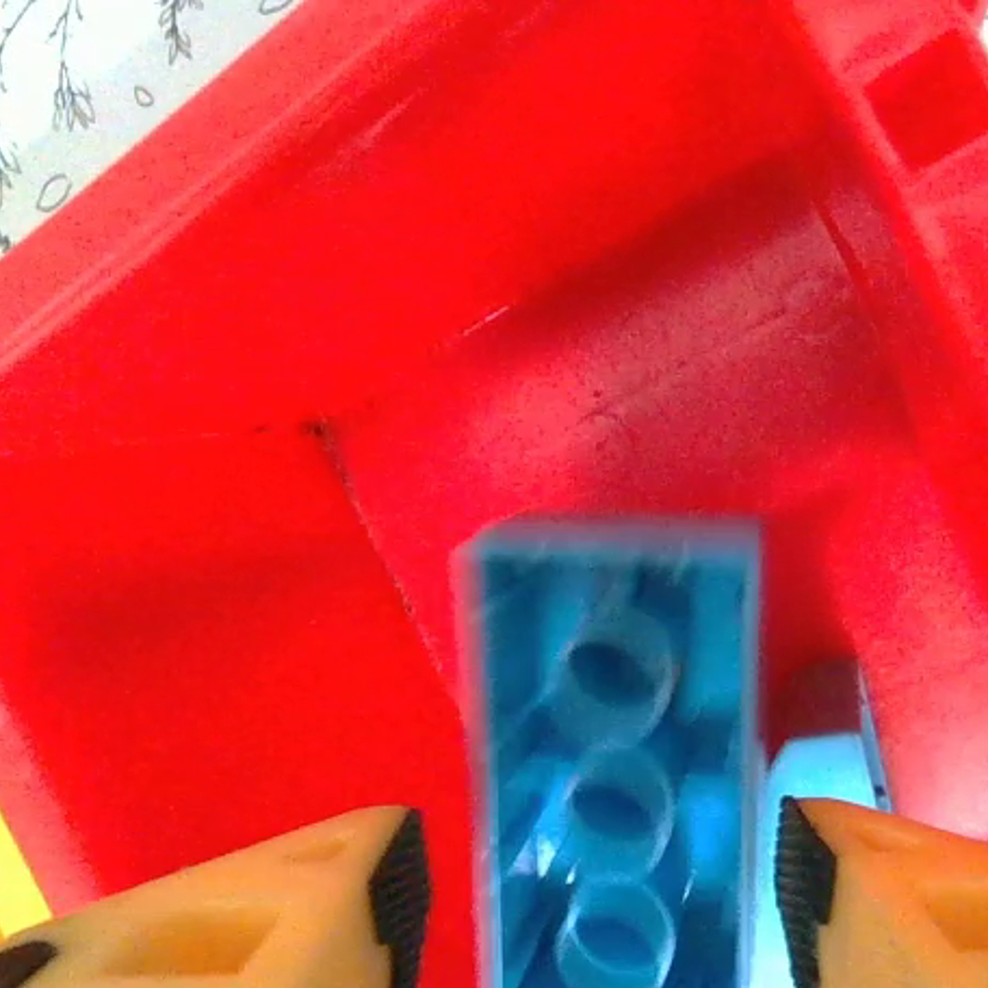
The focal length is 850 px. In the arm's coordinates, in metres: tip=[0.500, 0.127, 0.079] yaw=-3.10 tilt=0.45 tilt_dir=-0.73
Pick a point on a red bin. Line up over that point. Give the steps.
Red bin: at (176, 651)
Where the gripper would land: (602, 841)
Gap right in the image ~ -0.061 m
Gap up in the image ~ 0.017 m
Image right, in the arm's axes = (cos(yaw), sin(yaw)) = (cos(-3.10), sin(-3.10)) = (-0.999, -0.042)
Image up, in the arm's axes = (-sin(yaw), cos(yaw)) = (0.042, -0.999)
Move = gap right * image right + gap up * image up = -0.061 * (-0.999, -0.042) + 0.017 * (0.042, -0.999) = (0.062, -0.014) m
Target = tip + move = (0.500, 0.127) + (0.062, -0.014) = (0.562, 0.113) m
Distance to move = sqrt(0.062**2 + (-0.014)**2) = 0.064 m
Already lined up (within 0.02 m)? 0.064 >= 0.02, so no
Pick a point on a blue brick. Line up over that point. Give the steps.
Blue brick: at (614, 804)
Where the gripper would land: (602, 841)
Gap right in the image ~ 0.003 m
Gap up in the image ~ 0.007 m
Image right, in the arm's axes = (cos(yaw), sin(yaw)) = (cos(-3.10), sin(-3.10)) = (-0.999, -0.042)
Image up, in the arm's axes = (-sin(yaw), cos(yaw)) = (0.042, -0.999)
Move = gap right * image right + gap up * image up = 0.003 * (-0.999, -0.042) + 0.007 * (0.042, -0.999) = (-0.003, -0.007) m
Target = tip + move = (0.500, 0.127) + (-0.003, -0.007) = (0.497, 0.120) m
Distance to move = sqrt((-0.003)**2 + (-0.007)**2) = 0.008 m
Already lined up (within 0.02 m)? 0.008 < 0.02, so yes
